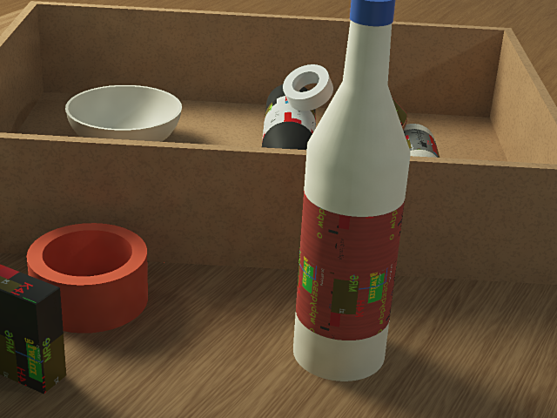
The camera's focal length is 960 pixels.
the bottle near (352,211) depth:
0.69 m
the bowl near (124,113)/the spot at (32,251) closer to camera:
the spot at (32,251)
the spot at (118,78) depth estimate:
1.23 m
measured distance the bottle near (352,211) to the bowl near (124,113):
0.54 m
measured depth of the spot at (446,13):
4.08 m
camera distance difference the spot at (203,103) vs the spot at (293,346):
0.45 m
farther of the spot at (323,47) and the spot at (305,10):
the spot at (305,10)
